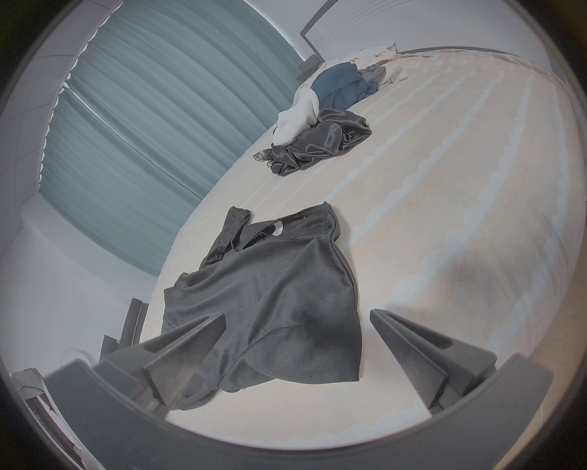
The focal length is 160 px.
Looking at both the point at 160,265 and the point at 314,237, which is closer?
the point at 314,237

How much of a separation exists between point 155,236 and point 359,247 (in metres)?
2.356

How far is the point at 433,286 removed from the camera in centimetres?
8.9

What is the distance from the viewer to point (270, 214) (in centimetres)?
29.6

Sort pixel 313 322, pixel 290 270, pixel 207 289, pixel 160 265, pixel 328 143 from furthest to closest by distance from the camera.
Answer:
pixel 160 265, pixel 207 289, pixel 328 143, pixel 290 270, pixel 313 322

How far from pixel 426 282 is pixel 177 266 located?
0.844 meters

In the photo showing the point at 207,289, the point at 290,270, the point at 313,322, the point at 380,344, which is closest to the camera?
the point at 380,344

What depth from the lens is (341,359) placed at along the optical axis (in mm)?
92

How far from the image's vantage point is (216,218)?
552 mm

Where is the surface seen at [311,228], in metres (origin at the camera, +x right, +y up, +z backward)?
(0.023, 0.008, -0.199)

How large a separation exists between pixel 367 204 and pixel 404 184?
0.048m

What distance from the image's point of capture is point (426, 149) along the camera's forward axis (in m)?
0.145

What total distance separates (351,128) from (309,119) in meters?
0.121

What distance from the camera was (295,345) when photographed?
0.114 m

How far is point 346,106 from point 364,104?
0.059 metres

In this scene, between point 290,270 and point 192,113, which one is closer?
point 290,270

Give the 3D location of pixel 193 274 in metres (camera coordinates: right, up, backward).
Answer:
(-0.262, -0.105, -0.370)

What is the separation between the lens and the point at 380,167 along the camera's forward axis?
181 mm

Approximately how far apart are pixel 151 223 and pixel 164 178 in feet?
2.077

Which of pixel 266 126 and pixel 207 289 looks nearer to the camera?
pixel 207 289

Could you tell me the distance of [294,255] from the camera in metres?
0.194

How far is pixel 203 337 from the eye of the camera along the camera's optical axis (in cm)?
6.5

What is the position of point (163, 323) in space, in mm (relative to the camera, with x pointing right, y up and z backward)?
(-431, -294, -393)
